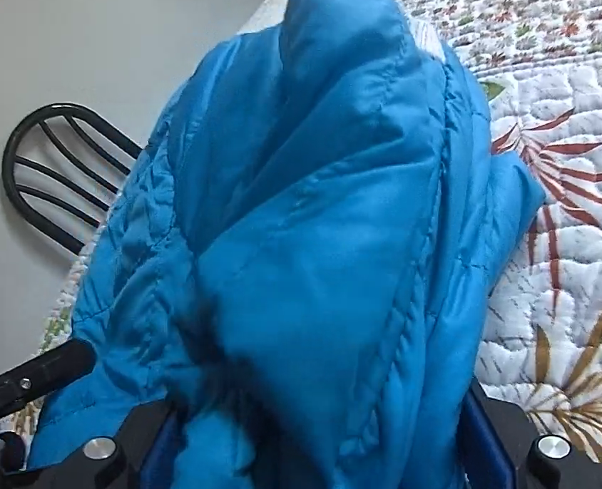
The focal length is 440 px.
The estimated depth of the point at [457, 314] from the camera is 9.5 centimeters.
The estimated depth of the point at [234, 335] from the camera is 8.8 centimeters.
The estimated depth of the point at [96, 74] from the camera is 111.0 centimeters.
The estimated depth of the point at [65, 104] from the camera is 100.9 centimeters.
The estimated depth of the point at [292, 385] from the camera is 8.2 centimeters.
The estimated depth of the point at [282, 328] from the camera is 8.5 centimeters.
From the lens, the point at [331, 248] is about 9.0 centimeters away.
